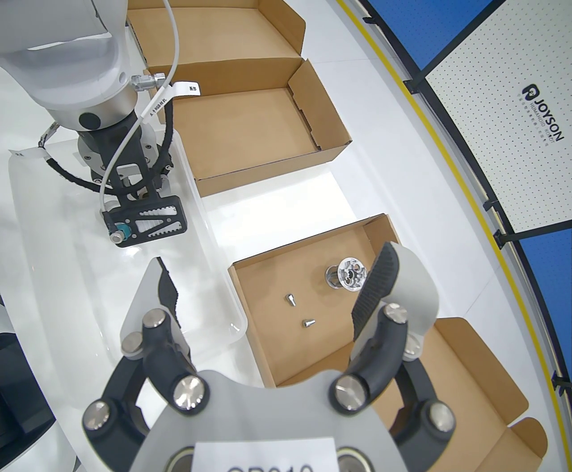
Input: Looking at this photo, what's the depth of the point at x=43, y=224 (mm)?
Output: I'd say 292 millimetres.
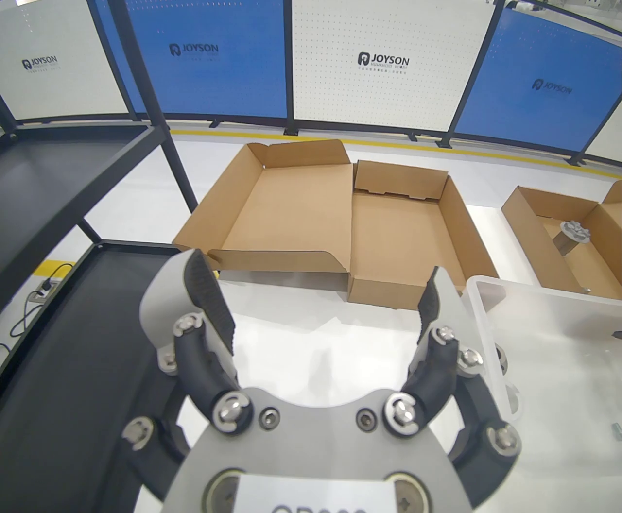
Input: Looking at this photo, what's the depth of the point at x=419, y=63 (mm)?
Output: I'd say 1655 millimetres.
